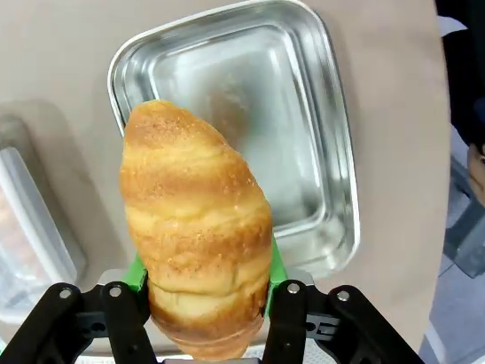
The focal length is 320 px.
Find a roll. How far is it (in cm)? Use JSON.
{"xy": [193, 214], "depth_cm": 9.9}
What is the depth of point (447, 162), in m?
0.231
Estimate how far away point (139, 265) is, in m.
0.117
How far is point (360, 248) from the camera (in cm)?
26.3
